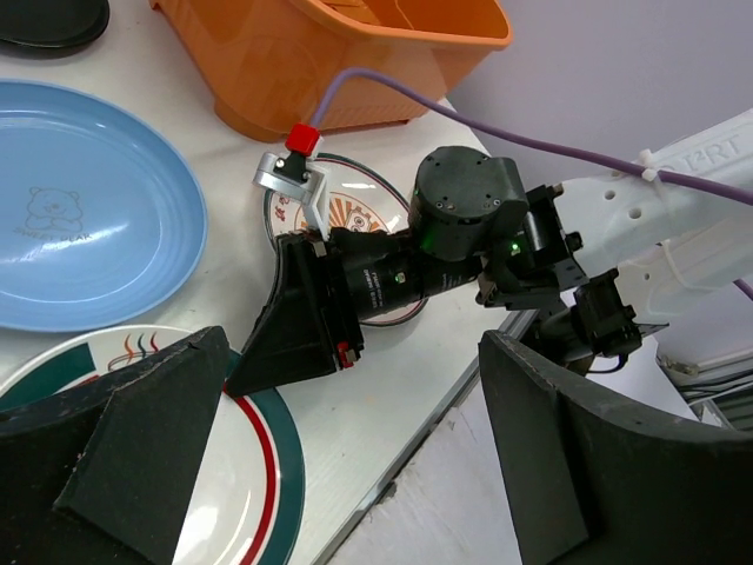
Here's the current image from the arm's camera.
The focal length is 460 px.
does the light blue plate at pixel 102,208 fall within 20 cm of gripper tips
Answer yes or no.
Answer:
no
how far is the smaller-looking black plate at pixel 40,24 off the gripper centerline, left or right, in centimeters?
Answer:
left by 26.5 cm
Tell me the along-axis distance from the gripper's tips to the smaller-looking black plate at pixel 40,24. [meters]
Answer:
0.321 m
